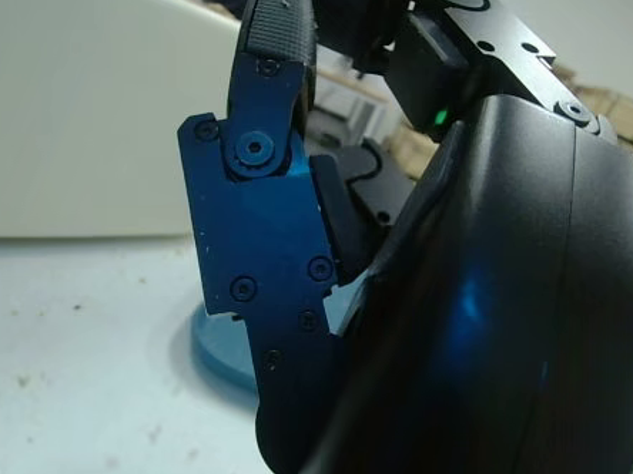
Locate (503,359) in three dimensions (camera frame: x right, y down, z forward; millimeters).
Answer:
(24, 16, 55)

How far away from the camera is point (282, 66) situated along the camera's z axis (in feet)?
0.260

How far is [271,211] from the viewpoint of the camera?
0.256ft

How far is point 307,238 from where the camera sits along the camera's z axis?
0.255 ft

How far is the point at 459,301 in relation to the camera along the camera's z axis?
0.186 ft

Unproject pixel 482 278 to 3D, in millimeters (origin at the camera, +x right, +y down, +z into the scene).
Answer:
(22, 6, 57)

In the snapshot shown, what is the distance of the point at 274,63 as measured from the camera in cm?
7.9

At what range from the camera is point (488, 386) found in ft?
0.181

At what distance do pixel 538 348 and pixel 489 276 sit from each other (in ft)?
0.036

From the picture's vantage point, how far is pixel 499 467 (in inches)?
2.13

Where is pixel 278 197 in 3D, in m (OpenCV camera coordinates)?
(-0.007, -0.007, 0.078)

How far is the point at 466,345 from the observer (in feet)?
0.183

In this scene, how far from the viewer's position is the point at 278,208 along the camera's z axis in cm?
7.8
